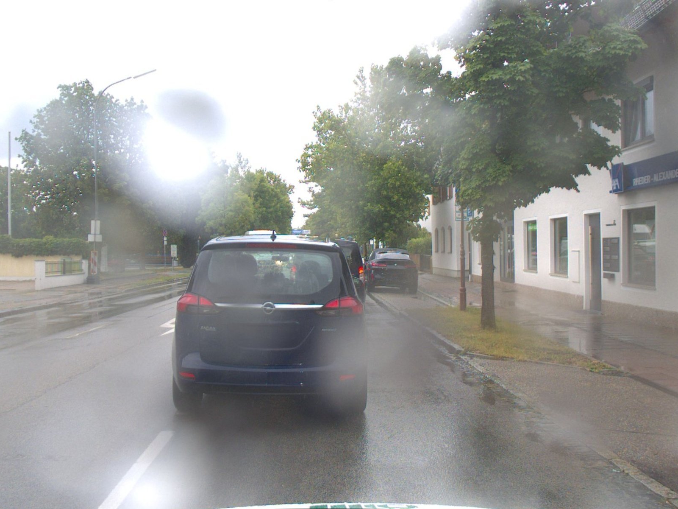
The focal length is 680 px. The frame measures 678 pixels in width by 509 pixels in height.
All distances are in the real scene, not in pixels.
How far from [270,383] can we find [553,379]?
160 inches

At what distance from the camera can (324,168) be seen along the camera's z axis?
124 feet

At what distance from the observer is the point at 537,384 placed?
26.0 ft

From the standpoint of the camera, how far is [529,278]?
23.2m

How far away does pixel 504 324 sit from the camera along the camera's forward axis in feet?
44.6

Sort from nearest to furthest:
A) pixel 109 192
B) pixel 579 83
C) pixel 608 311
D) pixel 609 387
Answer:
pixel 609 387, pixel 579 83, pixel 608 311, pixel 109 192

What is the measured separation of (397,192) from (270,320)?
31.6 metres

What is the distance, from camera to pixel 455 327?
42.3 ft

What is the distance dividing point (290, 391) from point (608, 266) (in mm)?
12786

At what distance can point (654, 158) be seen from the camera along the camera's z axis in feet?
44.6

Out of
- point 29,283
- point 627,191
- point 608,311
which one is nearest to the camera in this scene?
point 627,191

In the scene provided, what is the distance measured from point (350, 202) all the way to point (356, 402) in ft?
105

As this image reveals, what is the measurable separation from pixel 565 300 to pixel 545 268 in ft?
6.99

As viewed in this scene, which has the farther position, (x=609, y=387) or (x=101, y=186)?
(x=101, y=186)

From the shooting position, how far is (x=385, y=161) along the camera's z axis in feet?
125

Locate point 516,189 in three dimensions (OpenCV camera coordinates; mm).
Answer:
(3061, -1074, 11871)

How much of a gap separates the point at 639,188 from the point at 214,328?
11.8 m

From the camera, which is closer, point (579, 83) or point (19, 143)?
point (579, 83)

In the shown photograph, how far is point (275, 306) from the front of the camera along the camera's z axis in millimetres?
5502

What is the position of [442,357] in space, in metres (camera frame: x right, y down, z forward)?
(1.55, 1.48, 10.32)

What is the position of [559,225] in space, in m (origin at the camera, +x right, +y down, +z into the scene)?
(6.63, -0.85, 20.74)

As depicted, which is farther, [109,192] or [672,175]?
[109,192]

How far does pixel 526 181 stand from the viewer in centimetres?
1171
